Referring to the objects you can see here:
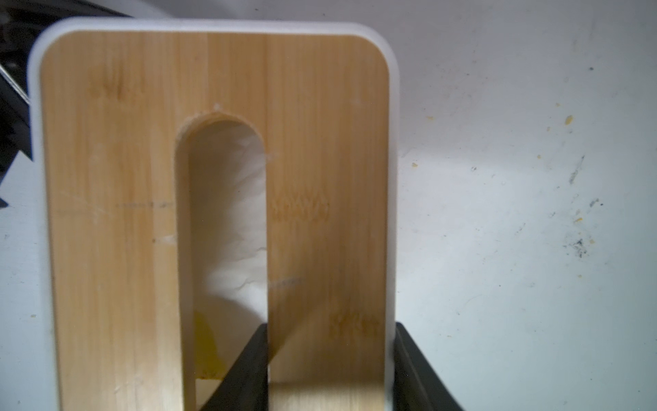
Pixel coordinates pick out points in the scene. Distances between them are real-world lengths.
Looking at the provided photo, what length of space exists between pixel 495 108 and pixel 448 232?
3.69 inches

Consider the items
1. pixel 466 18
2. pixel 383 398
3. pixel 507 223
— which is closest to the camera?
pixel 383 398

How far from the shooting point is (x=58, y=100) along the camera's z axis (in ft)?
0.24

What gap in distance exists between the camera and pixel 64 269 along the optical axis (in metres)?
0.08

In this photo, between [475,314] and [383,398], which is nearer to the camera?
[383,398]

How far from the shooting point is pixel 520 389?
0.801ft

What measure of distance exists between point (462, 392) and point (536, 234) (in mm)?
170

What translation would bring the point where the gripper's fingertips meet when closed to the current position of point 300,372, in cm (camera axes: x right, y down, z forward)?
(-0.9, -0.3, -2.6)

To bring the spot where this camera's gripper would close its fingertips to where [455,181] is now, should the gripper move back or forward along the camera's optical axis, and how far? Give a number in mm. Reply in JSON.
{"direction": "forward", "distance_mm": 87}

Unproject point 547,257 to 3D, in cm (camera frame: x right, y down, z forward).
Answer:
(19.4, 4.4, 20.4)

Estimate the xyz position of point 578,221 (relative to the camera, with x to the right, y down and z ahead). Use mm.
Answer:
(213, 14, 195)

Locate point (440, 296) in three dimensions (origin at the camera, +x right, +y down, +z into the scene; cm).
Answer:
(10.3, 7.9, 21.0)

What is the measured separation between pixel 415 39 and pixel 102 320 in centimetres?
21.2

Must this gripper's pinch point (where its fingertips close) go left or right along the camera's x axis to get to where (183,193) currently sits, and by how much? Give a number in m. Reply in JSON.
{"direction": "left", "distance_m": 0.052}

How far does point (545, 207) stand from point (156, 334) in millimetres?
268

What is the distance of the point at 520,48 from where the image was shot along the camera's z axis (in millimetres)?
160

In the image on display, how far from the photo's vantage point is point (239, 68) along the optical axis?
0.238ft

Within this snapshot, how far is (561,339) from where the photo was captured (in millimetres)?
228

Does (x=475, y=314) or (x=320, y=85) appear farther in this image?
(x=475, y=314)

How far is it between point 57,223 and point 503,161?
0.25 meters

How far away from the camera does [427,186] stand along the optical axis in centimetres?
18.3

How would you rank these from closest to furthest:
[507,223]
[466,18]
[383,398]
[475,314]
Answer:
[383,398]
[466,18]
[507,223]
[475,314]

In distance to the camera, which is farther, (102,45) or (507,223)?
(507,223)

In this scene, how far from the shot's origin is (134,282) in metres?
0.08

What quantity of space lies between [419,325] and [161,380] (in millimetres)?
204

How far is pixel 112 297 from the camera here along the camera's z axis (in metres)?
0.08

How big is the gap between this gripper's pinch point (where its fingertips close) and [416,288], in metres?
0.14
